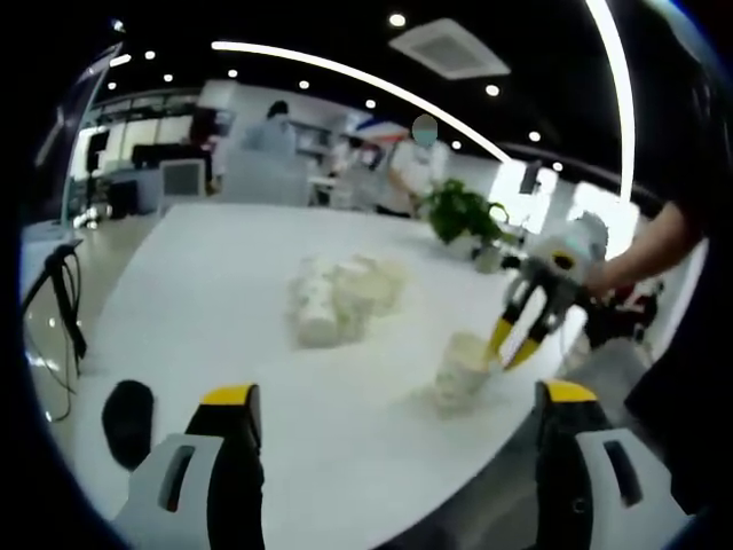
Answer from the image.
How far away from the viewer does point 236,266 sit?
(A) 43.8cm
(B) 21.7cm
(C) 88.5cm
A
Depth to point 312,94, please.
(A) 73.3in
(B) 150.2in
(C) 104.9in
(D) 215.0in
B
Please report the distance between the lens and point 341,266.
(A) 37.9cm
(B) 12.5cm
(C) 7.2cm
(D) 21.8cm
A
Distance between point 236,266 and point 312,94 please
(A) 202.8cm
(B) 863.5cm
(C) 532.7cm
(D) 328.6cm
C
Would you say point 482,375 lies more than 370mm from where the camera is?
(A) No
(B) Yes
A
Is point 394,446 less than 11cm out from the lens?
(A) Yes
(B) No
B
